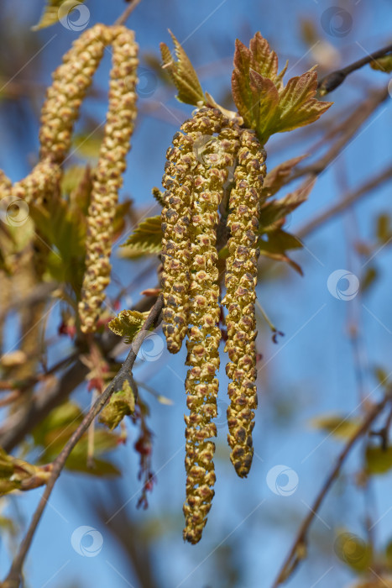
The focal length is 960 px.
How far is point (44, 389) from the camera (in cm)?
23.0
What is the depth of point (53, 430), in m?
0.243
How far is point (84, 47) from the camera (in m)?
0.214
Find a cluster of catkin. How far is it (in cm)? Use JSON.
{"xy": [202, 289], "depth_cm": 15.8}
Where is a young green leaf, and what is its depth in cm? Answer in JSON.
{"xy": [182, 74], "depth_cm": 18.2}
